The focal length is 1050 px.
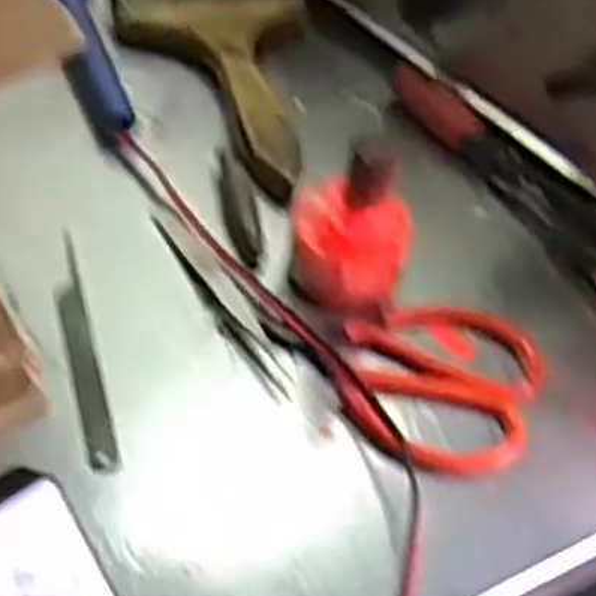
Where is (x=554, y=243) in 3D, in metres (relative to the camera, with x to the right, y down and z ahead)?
(0.114, -0.024, 0.492)

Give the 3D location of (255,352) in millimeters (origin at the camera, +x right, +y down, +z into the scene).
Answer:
(-17, 22, 419)

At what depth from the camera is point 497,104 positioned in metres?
0.520

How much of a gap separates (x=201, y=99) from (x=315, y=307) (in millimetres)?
147

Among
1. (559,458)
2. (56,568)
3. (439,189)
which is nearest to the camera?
(56,568)

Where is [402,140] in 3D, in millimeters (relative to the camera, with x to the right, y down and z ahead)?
(52, -80, 549)

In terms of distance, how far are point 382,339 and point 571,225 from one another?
120 millimetres

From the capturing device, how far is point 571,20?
469 millimetres

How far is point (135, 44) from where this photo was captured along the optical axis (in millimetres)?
559

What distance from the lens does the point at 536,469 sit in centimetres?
48.3

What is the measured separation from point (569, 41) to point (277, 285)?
16.2 cm

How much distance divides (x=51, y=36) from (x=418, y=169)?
0.936ft

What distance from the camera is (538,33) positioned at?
1.599 ft

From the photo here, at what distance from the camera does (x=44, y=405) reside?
0.387 m

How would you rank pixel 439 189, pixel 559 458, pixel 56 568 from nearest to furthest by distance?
pixel 56 568
pixel 559 458
pixel 439 189

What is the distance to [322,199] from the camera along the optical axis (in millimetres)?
438

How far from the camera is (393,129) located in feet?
1.811

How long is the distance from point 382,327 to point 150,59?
220 millimetres

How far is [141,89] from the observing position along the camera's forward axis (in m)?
0.537

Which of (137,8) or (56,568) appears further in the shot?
(137,8)

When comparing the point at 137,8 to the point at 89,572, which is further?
the point at 137,8

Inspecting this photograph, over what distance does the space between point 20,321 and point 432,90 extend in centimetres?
24.0
